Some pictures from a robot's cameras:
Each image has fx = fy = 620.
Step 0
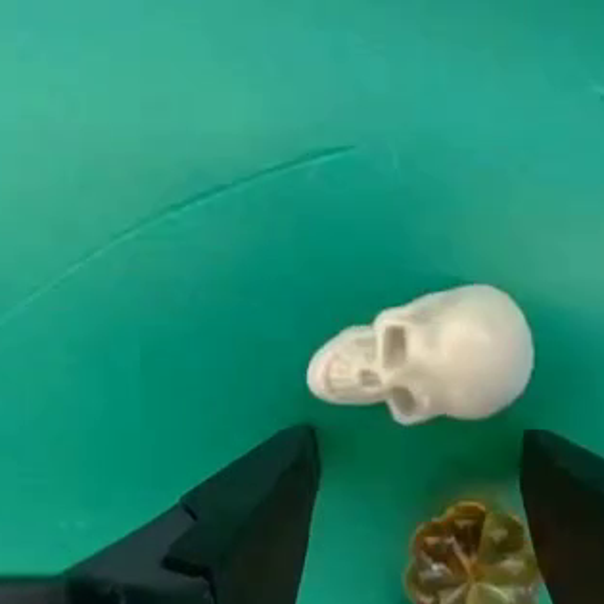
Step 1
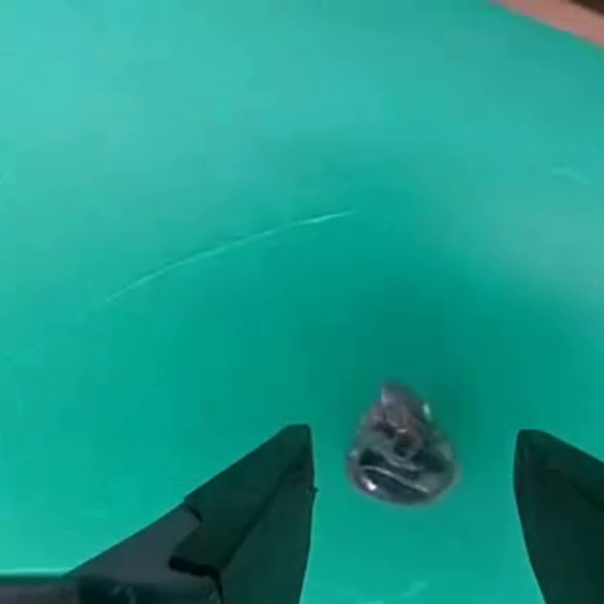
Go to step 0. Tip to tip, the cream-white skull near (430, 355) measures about 4 centimeters.
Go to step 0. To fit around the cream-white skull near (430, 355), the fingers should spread 2 centimeters.
